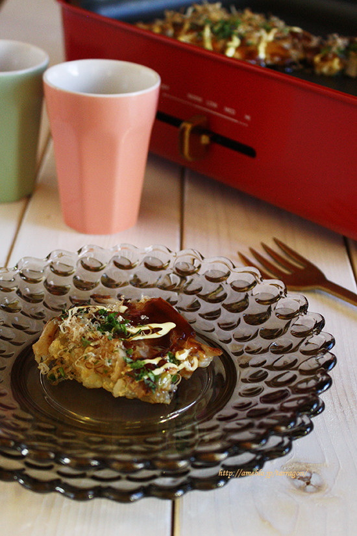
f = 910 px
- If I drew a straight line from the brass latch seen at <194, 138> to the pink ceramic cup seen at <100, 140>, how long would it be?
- Straight line: 7.5 centimeters.
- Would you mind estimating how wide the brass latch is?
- 2.1 centimeters
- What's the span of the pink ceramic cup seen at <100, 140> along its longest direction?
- About 11.3 centimeters.
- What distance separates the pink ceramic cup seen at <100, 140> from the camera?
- 57.5 centimeters, roughly.
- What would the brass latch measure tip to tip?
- I'd put the brass latch at 3.1 centimeters.
